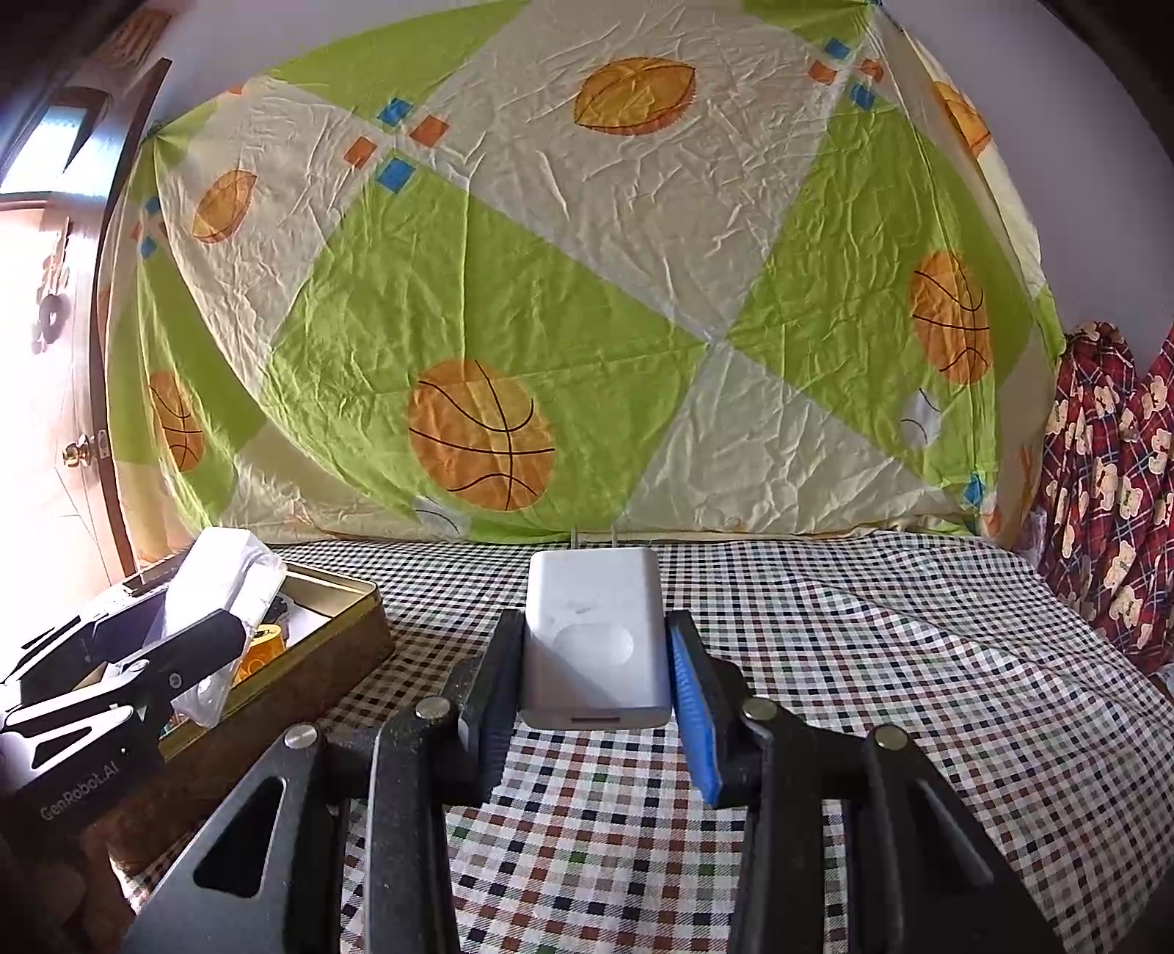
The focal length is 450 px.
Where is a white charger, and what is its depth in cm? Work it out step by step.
Pixel: (596, 647)
Opposite edges: (525, 640), (665, 636)
Apparent size = √((665 - 525)² + (640 - 636)²) = 140 px
Real size ≈ 3.5 cm
Distance from the camera = focal length · real size / apparent size = 450 · 3.5 / 140 = 11.2 cm
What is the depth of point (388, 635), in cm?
30.3
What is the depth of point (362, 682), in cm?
26.6
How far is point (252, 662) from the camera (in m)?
0.21
